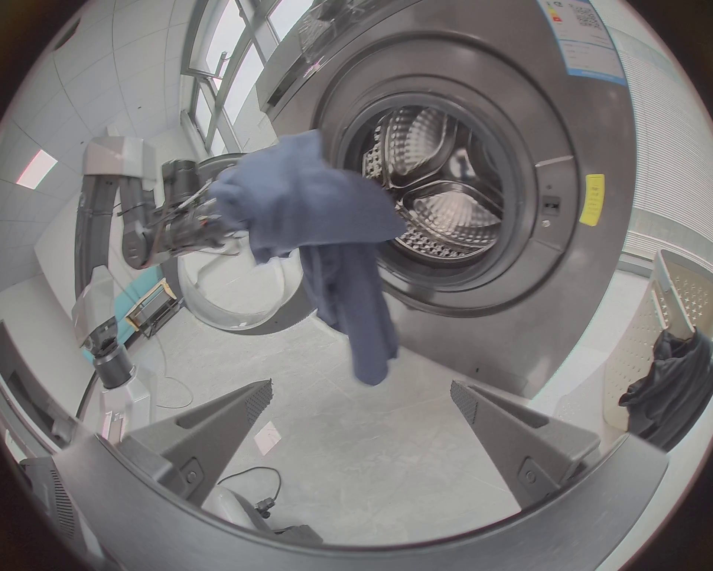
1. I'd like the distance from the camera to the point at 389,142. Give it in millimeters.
It's 512 mm away.
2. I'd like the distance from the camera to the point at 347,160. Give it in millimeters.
It's 308 mm away.
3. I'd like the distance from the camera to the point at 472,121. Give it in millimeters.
It's 147 mm away.
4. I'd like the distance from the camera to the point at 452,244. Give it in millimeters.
It's 552 mm away.
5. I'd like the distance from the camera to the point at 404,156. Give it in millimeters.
It's 511 mm away.
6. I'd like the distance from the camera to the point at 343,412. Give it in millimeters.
It's 498 mm away.
